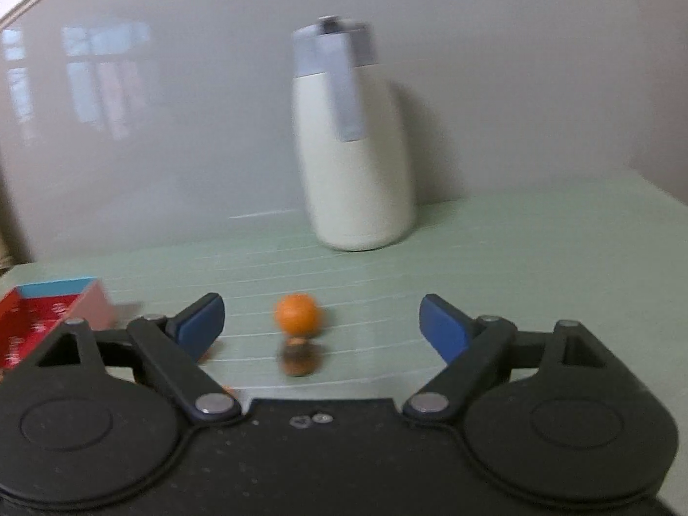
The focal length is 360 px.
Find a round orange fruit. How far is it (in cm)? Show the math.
Location: (297, 313)
Edges: (274, 315), (321, 315)
Span in the image = 321 - 274 = 47 px
Physical span ~ 3.8 cm
Distance from the camera = focal length * physical span / span in the image = 360 * 3.8 / 47 = 29.1 cm
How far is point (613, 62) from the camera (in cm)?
40.9
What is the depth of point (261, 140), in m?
0.51
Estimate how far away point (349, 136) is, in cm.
32.6
